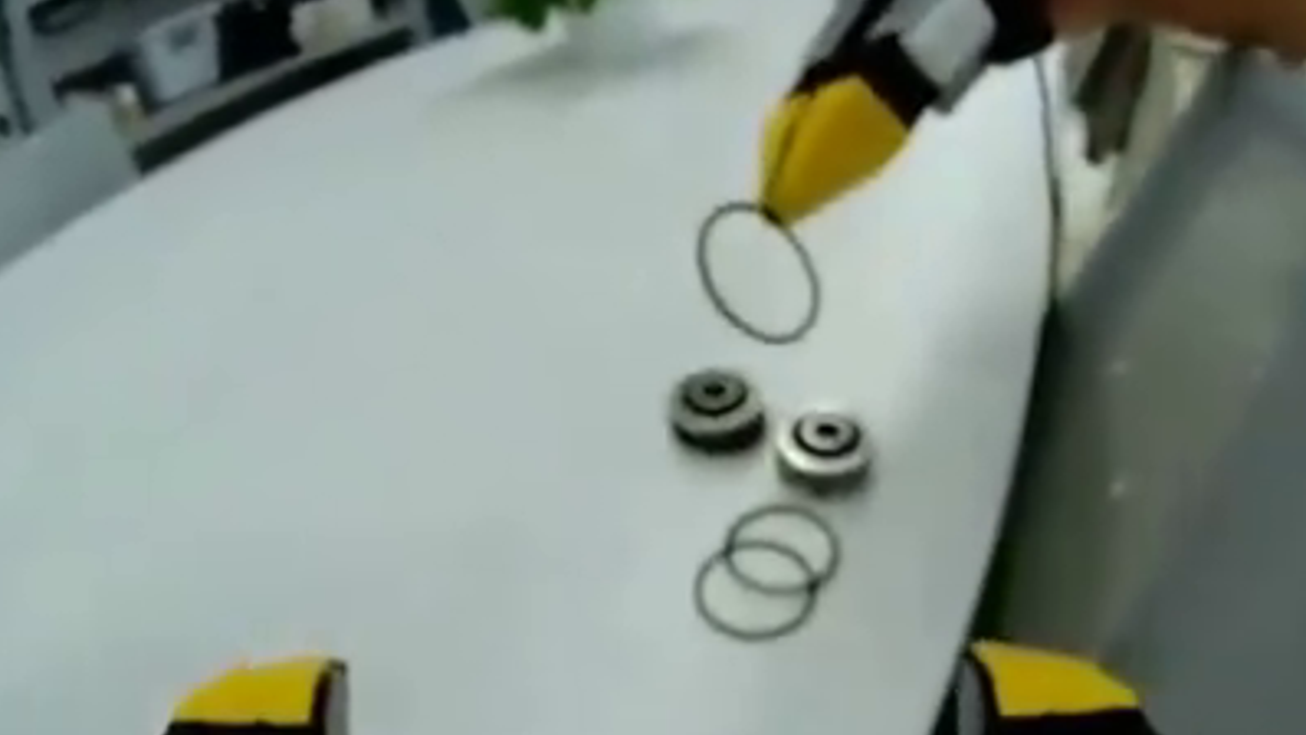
Is the small metal wheel @ [720, 418] more than 3 inches wide, edge to edge?
[A] Yes
[B] No
[B] No
From the camera, how far is the small metal wheel @ [720, 418]?
[A] 7 inches
[B] 12 inches
[B] 12 inches
